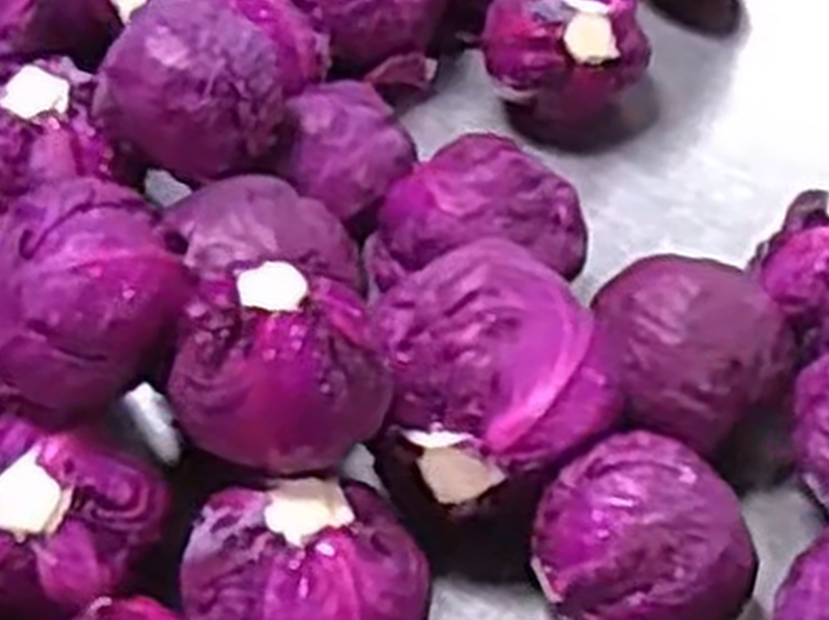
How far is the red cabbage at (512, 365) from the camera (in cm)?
71.5
